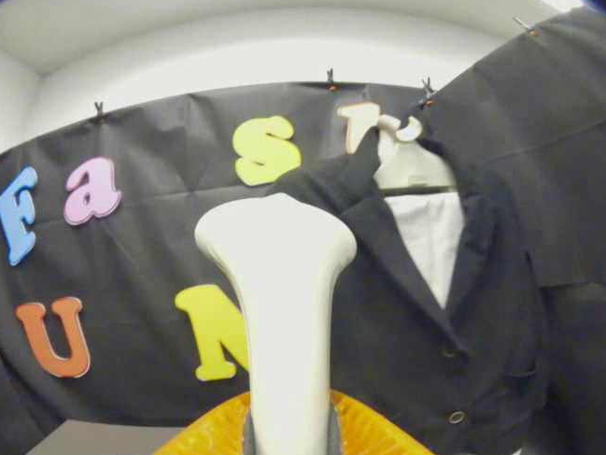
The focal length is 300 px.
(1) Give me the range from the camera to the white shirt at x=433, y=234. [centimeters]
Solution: Approximately 37 centimeters
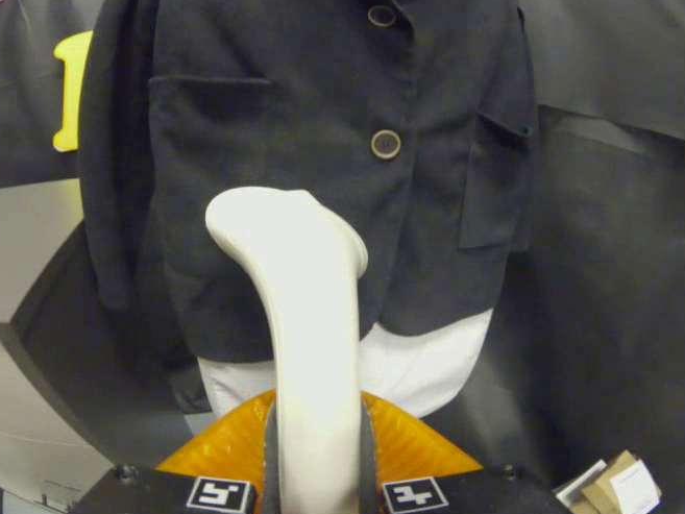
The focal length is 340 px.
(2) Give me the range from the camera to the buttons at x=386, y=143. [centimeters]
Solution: Approximately 23 centimeters
